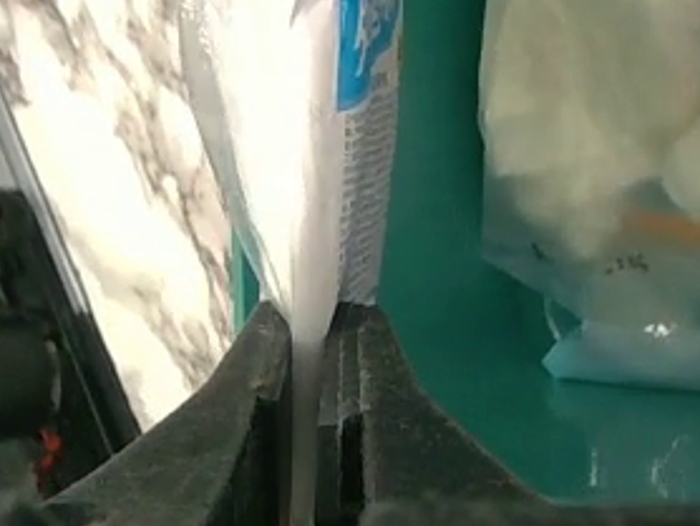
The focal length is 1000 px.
Along the camera's viewing axis, the spot at pixel [278, 164] is 12.7 centimetres out.
Out of the spot at pixel [308, 46] and the spot at pixel [99, 220], the one further from the camera is the spot at pixel [99, 220].
The scene depth at the spot at pixel [497, 431] is 24.6 centimetres.
The estimated distance from the spot at pixel [635, 275] to the spot at pixel [99, 220] is 31.0 centimetres.
The spot at pixel [635, 275] appears at a camera distance of 24.9 centimetres.
The camera's distance to the spot at pixel [658, 129] comes out to 22.5 centimetres.
The spot at pixel [308, 414] sits 11.1 centimetres from the camera.
distance from the spot at pixel [278, 164] to the spot at pixel [497, 431] is roughly 13.8 centimetres
